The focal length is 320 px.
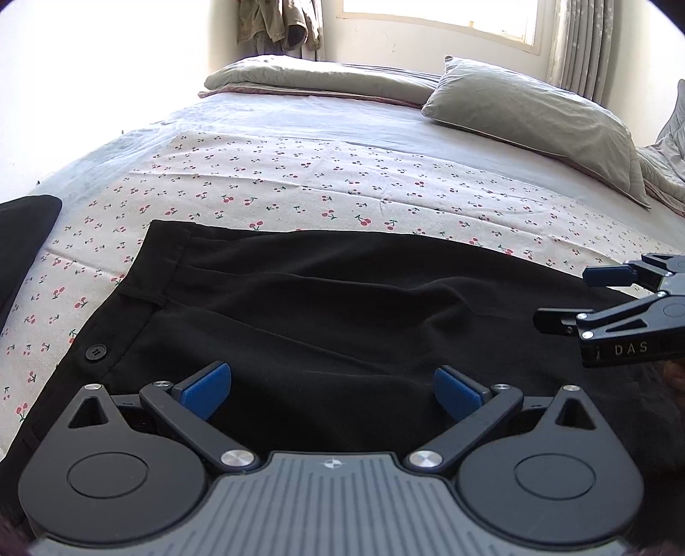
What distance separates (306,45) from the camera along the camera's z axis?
1.706 m

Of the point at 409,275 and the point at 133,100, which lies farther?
the point at 133,100

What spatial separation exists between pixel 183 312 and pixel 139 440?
16.2 centimetres

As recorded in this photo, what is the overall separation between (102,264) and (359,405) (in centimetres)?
27.7

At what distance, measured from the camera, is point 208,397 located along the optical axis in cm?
11.1

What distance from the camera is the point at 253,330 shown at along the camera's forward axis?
20.4 centimetres

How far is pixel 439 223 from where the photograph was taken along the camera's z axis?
0.325 meters

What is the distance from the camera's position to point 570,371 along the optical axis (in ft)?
0.614

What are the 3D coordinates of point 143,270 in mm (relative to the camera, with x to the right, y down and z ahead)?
(-157, -19, 231)

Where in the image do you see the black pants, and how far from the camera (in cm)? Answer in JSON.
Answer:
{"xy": [342, 308], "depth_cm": 22.3}

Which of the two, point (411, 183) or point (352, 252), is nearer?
point (352, 252)

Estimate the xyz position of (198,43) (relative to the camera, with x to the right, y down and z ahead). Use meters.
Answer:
(-0.798, -1.482, 1.325)

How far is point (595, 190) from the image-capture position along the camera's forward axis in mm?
508

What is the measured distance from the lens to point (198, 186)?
14.19 inches

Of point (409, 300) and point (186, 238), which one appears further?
point (186, 238)

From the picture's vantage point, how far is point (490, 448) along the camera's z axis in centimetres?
6.1

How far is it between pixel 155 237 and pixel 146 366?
0.131 meters

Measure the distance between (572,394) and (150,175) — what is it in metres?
0.509
